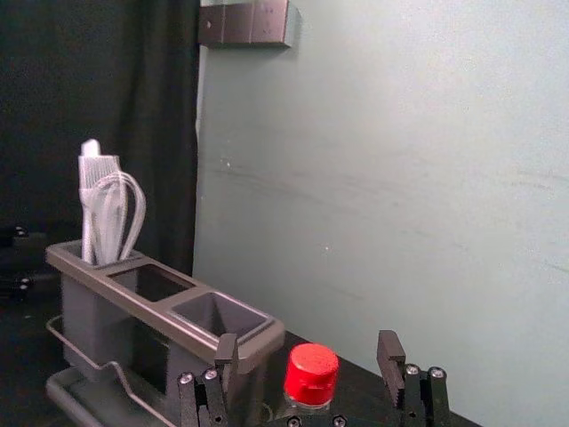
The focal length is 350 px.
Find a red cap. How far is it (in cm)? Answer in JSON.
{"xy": [311, 374], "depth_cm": 19.8}
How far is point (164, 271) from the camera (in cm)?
31.7
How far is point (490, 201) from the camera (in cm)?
62.4
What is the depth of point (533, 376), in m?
0.625
